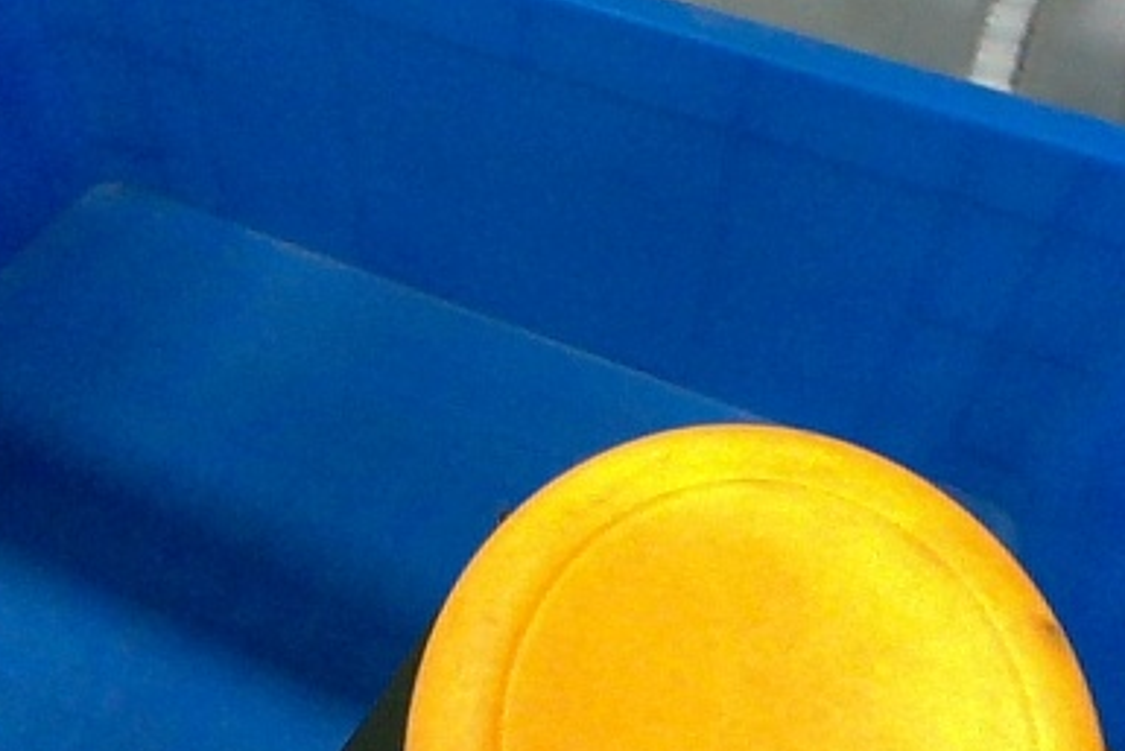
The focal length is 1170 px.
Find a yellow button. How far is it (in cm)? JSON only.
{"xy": [749, 717], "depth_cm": 6.7}
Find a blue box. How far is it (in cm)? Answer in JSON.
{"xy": [144, 241], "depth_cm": 46.7}
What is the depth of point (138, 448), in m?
0.411
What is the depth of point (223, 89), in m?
0.417
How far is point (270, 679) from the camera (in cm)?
36.2
